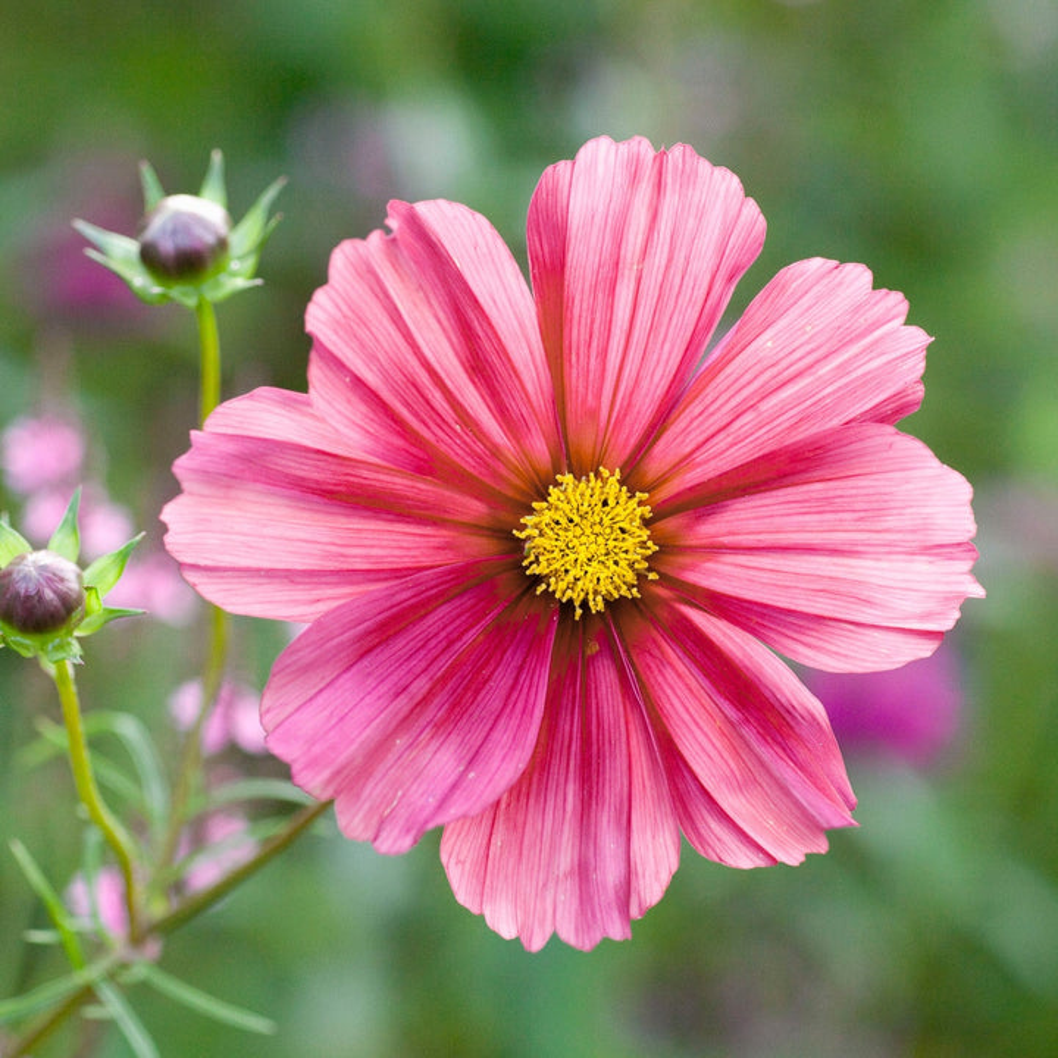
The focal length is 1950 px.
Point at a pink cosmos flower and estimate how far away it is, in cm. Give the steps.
Location: (581, 538)
Endpoints: (346, 832), (804, 262)
Span in pixels = sqrt((804 - 346)^2 + (832 - 262)^2) = 731 px
True span: about 6.7 cm
Distance = focal length * true span / span in pixels = 1950 * 6.7 / 731 = 17.9 cm
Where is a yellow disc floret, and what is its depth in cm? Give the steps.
Location: (588, 541)
Endpoints: (578, 619), (600, 468)
Span in pixels = sqrt((600 - 578)^2 + (619 - 468)^2) = 153 px
True span: about 1.5 cm
Distance = focal length * true span / span in pixels = 1950 * 1.5 / 153 = 19.1 cm
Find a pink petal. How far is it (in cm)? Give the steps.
Location: (309, 513)
Endpoints: (168, 504), (512, 542)
Span in pixels = sqrt((512 - 168)^2 + (542 - 504)^2) = 346 px
True span: about 3.0 cm
Distance = focal length * true span / span in pixels = 1950 * 3.0 / 346 = 16.9 cm
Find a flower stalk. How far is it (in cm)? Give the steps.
Location: (94, 794)
Endpoints: (56, 664), (138, 938)
Span in pixels = sqrt((138 - 56)^2 + (938 - 664)^2) = 286 px
True span: about 2.5 cm
Distance = focal length * true span / span in pixels = 1950 * 2.5 / 286 = 17.0 cm
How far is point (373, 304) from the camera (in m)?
0.17
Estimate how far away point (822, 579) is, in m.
0.18
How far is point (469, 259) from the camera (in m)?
0.17
